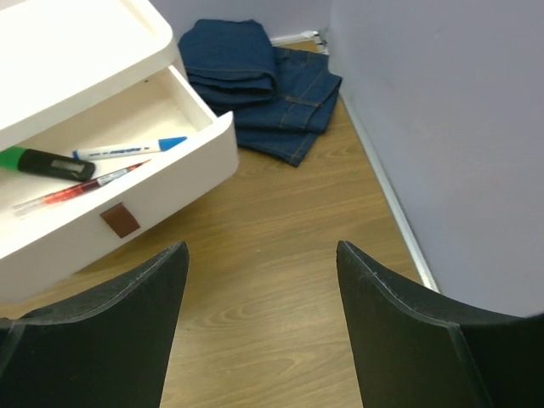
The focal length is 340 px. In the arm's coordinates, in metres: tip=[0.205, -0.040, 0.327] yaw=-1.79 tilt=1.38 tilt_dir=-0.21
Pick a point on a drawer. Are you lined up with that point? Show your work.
Drawer: at (46, 246)
Spot straight below the gripper: (279, 340)
Offset right in the image: about -0.181 m
Offset up in the image: about 0.046 m
Image right, in the arm's axes = (cos(yaw), sin(yaw)) = (cos(-1.79), sin(-1.79)) = (-0.217, -0.976)
Image up, in the arm's axes = (-sin(yaw), cos(yaw)) = (0.976, -0.217)
Move = offset right * image right + offset up * image up = -0.181 * (-0.217, -0.976) + 0.046 * (0.976, -0.217) = (0.084, 0.167) m
Target = tip + move = (0.205, -0.040) + (0.084, 0.167) = (0.289, 0.127) m
Distance to move = sqrt(0.084^2 + 0.167^2) = 0.187 m
Lined up (within 0.02 m)? 0.187 >= 0.02, so no
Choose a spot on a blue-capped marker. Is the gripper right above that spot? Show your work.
Blue-capped marker: at (138, 148)
Spot straight below the gripper: (279, 340)
Offset right in the image: about -0.147 m
Offset up in the image: about 0.176 m
Image right, in the arm's axes = (cos(yaw), sin(yaw)) = (cos(-1.79), sin(-1.79)) = (-0.217, -0.976)
Image up, in the arm's axes = (-sin(yaw), cos(yaw)) = (0.976, -0.217)
Move = offset right * image right + offset up * image up = -0.147 * (-0.217, -0.976) + 0.176 * (0.976, -0.217) = (0.204, 0.105) m
Target = tip + move = (0.205, -0.040) + (0.204, 0.105) = (0.409, 0.065) m
Distance to move = sqrt(0.204^2 + 0.105^2) = 0.229 m
Lined up (within 0.02 m)? 0.229 >= 0.02, so no
